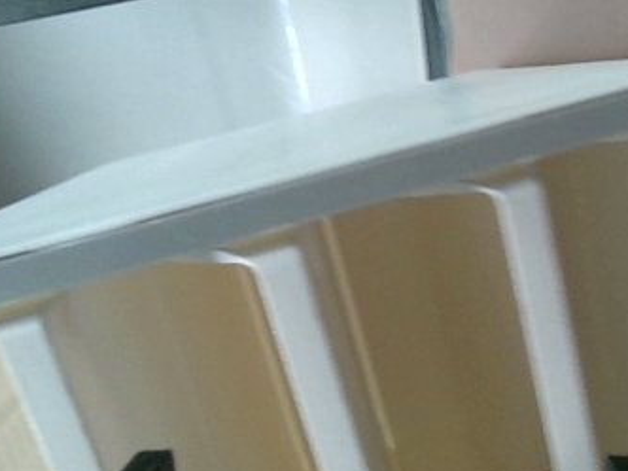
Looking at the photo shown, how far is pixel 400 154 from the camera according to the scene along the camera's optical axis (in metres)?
0.186

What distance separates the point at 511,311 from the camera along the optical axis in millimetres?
219

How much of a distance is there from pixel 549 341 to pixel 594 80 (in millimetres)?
84

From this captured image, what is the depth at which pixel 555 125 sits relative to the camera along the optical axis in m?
0.182

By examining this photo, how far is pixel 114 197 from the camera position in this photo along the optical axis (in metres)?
0.262

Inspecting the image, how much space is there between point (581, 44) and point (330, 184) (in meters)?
0.229

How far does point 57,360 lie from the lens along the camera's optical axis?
0.662ft

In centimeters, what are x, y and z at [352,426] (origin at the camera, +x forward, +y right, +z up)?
(20.7, 1.1, -5.3)

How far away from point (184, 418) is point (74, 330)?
0.221 ft

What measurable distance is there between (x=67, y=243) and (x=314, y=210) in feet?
0.202

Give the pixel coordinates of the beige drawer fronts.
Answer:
(430, 360)

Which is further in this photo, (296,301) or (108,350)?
(108,350)

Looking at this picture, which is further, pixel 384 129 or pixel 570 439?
pixel 384 129

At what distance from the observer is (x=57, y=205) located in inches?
11.46

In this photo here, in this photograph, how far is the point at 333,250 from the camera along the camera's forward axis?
0.220 meters

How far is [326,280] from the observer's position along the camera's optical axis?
0.674 ft

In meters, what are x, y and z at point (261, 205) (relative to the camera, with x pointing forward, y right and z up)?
(0.190, -0.013, 0.008)

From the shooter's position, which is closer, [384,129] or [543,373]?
[543,373]
